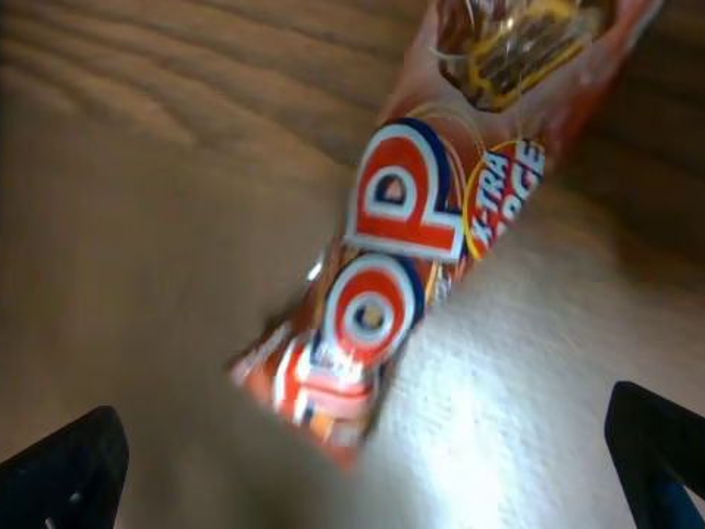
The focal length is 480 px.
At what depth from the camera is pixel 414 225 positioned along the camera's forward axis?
112 millimetres

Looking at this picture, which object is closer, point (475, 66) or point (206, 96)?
point (475, 66)

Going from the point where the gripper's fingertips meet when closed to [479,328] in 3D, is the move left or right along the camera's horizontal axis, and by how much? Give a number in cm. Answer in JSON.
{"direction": "right", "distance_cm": 3.6}

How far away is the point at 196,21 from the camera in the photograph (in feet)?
0.51

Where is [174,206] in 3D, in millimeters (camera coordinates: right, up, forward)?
(-64, 21, 171)

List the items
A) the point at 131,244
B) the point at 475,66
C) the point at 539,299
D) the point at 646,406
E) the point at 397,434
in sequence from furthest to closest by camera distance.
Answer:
the point at 131,244 → the point at 397,434 → the point at 539,299 → the point at 475,66 → the point at 646,406

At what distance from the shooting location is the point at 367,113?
13.8 cm

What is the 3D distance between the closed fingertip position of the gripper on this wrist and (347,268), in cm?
4.3

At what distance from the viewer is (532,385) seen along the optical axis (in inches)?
5.19

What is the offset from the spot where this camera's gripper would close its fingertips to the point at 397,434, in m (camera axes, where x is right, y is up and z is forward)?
(0.014, -0.019, 0.055)

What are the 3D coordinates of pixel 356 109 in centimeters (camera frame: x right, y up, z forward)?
(0.1, 4.5, 13.9)

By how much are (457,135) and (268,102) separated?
0.07m

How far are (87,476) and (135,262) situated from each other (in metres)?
0.12

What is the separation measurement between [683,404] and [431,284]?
70 millimetres

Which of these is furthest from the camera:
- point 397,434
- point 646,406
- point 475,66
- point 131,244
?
point 131,244

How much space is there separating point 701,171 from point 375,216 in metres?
0.08

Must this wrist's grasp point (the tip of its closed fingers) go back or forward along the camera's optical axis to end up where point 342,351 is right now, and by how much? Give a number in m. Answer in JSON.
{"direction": "forward", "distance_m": 0.033}

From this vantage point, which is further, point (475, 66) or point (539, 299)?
point (539, 299)

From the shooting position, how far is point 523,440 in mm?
135

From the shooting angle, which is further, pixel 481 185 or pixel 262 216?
pixel 262 216

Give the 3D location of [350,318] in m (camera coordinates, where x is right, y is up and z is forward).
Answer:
(-0.001, -0.014, 0.123)

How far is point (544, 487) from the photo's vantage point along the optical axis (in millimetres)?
135

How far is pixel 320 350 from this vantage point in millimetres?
132

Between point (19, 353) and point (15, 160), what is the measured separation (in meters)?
0.09

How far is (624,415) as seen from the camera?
0.08 m

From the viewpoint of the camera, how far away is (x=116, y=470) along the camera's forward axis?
0.288 ft

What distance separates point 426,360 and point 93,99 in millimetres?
155
